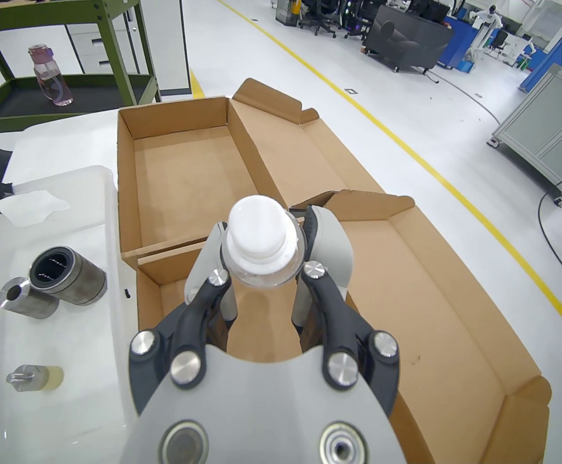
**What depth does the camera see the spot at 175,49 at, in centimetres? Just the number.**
152.6

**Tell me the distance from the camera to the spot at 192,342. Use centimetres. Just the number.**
6.4

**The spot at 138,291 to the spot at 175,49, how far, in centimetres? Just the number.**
201.1

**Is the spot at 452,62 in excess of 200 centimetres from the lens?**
yes

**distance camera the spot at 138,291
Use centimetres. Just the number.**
21.6

